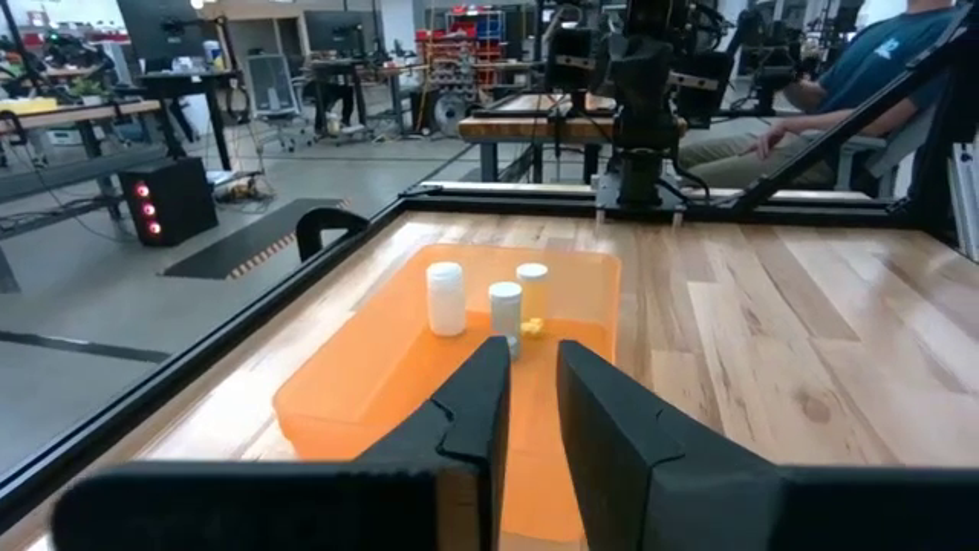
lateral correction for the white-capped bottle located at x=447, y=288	left
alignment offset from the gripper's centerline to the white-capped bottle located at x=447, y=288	left: 5.2 cm and down: 9.9 cm
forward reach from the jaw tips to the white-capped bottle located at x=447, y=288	30.8 cm
